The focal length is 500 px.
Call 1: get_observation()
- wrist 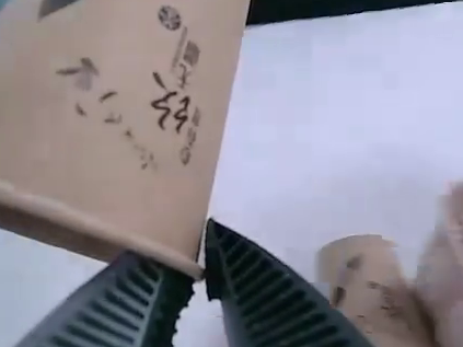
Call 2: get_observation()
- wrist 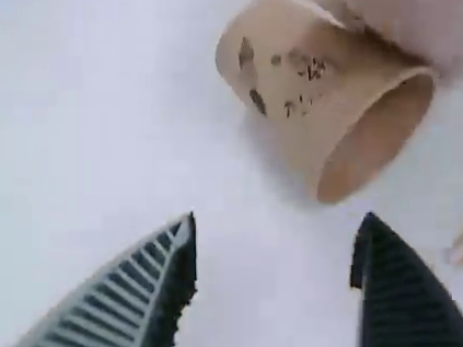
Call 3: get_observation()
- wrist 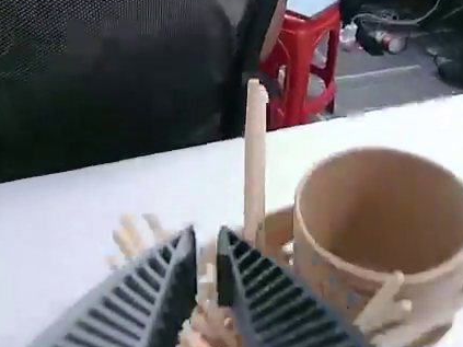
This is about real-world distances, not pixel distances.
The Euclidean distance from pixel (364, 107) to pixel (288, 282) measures 1580mm.
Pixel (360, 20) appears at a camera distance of 1933mm.
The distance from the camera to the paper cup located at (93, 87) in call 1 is 124mm.
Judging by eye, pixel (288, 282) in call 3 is 105mm from the camera.
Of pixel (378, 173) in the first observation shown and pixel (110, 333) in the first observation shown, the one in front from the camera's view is pixel (110, 333) in the first observation shown.
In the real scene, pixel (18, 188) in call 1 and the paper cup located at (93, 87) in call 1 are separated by 32mm, point to point.
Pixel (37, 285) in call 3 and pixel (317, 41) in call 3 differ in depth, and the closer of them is pixel (37, 285) in call 3.
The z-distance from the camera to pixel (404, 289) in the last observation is 174mm.
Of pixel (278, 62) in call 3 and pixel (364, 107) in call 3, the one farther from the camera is pixel (364, 107) in call 3.
